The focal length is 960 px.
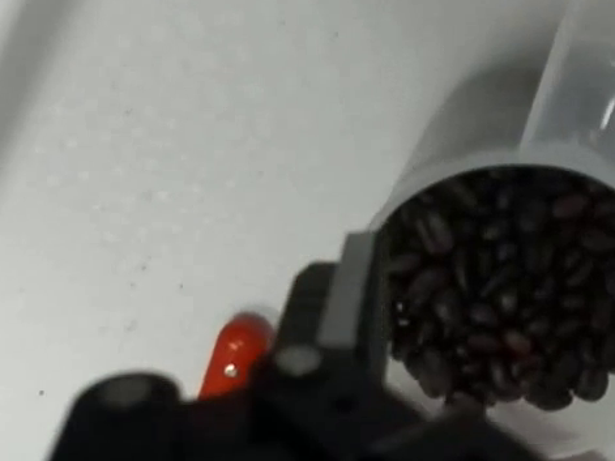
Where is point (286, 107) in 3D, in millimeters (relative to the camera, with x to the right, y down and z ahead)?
(-6, -38, 300)

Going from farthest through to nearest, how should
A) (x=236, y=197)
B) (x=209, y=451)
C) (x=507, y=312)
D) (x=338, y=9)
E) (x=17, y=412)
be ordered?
(x=17, y=412) → (x=236, y=197) → (x=338, y=9) → (x=507, y=312) → (x=209, y=451)

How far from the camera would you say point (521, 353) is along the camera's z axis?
23.2 cm

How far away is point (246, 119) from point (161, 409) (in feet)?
0.657

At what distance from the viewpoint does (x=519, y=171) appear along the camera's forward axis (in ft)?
0.757

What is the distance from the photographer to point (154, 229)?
32.8cm

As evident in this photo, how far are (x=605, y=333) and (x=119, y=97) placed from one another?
167mm

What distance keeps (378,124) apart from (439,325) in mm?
82

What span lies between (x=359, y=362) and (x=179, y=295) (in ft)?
0.725

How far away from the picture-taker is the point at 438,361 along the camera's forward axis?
0.776ft

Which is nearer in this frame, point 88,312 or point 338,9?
point 338,9

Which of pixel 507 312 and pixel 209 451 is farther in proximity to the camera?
pixel 507 312

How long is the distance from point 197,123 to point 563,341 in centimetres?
13.7

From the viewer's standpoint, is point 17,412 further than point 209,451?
Yes

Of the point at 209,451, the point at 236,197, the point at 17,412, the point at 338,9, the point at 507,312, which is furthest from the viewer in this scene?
the point at 17,412

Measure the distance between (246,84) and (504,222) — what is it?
0.342 ft

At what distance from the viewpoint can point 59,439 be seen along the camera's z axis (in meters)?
0.110

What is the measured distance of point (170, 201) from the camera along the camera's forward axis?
1.057 ft

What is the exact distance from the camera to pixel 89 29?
11.83 inches

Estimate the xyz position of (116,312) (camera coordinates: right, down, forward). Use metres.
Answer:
(-0.063, 0.027, 0.346)

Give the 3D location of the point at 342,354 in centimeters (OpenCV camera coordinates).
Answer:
(0.5, 1.5, 12.1)

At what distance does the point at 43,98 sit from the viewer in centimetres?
31.4

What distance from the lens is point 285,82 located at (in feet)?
0.972
